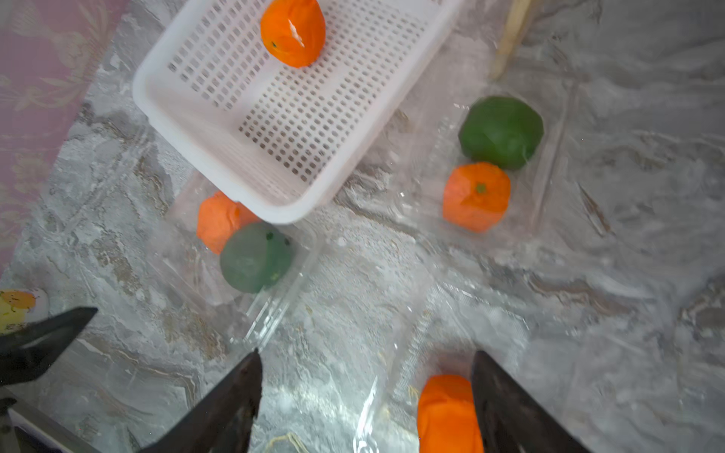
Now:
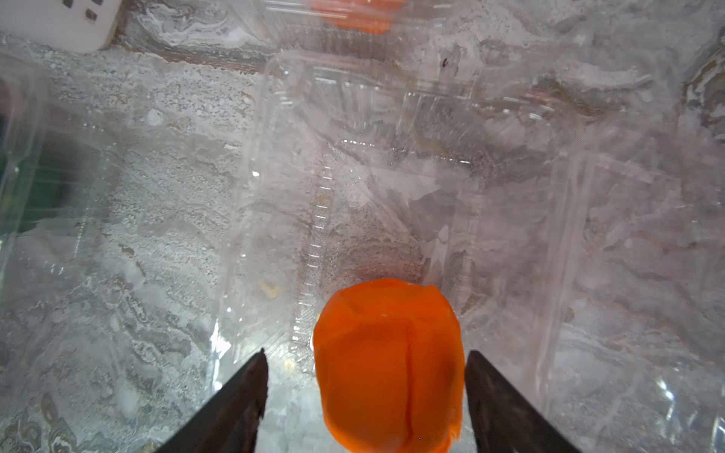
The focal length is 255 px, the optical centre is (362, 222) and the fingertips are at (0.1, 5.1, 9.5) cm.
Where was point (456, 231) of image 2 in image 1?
[509, 359]
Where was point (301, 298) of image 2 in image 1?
[401, 371]
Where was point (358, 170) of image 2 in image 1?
[450, 302]
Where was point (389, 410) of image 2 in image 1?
out of view
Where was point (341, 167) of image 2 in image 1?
[441, 297]
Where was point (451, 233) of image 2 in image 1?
[504, 360]
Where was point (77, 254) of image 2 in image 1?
[283, 303]
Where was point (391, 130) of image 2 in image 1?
[475, 284]
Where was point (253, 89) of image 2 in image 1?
[397, 240]
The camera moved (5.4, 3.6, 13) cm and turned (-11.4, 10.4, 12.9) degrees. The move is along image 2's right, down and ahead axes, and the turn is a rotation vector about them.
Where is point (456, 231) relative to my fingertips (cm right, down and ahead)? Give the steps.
Same point in image 1: (509, 359)
Lens distortion: small, but non-square pixels can throw off triangulation
Depth by eye ~ 15.5 cm
Right of the camera = (x - centre x) * depth / focal length = (456 - 362) * 15.5 / 255 = 5.7 cm
Down from the camera = (y - centre y) * depth / focal length = (231 - 222) * 15.5 / 255 = 0.5 cm
Offset = (right, down, depth) - fingertips = (5.7, 0.5, 15.5) - (0.1, 5.1, 9.5) = (5.6, -4.6, 6.0) cm
If I closed now, would that point be between the fingertips? no
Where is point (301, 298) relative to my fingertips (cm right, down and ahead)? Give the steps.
Same point in image 1: (401, 371)
Lens distortion: small
Without the rotation = (401, 371) rotated by (11.4, -10.4, -12.9) degrees = (377, 301)
Parallax in x = 377 - 301 = 76 px
Pixels from centre = 377 - 362 = 15 px
Depth = (focal length * move right - pixels from centre * move ahead) / parallax = (255 * 5.4 - 15 * 13) / 76 = (1377 - 195) / 76 = 1182 / 76 = 15.6 cm
Right of the camera ~ -3.7 cm
Down from the camera ~ 4.3 cm
Offset = (right, down, depth) - fingertips = (-3.7, 4.3, 15.6) - (0.1, 5.1, 9.5) = (-3.8, -0.8, 6.1) cm
If I closed now, would that point be between the fingertips? no
